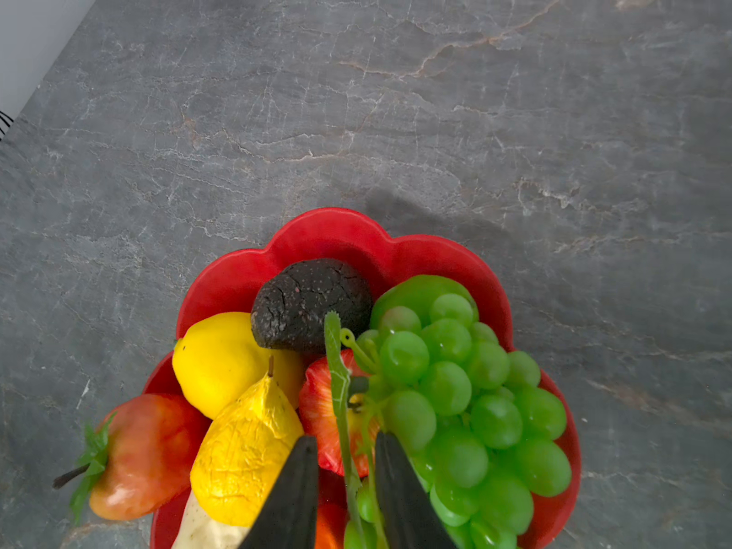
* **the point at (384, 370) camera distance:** 13.3 cm
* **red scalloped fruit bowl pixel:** (332, 228)
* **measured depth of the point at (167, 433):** 16.5 cm
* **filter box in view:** N
